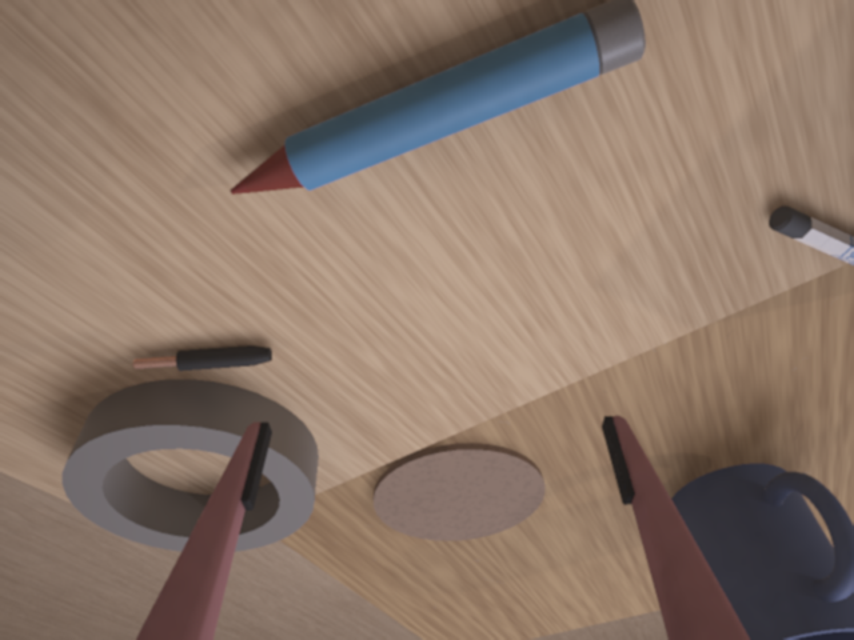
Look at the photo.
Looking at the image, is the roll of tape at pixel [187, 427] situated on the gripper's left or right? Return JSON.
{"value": "left"}
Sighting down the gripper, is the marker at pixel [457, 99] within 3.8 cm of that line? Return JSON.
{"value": false}
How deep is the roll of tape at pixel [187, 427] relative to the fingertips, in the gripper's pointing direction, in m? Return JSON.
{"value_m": 0.045}
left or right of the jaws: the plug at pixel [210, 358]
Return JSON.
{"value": "left"}
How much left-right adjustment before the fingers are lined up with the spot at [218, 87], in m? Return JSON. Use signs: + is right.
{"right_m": -0.061}
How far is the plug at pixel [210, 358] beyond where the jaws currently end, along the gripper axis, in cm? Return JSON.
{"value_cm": 6.3}
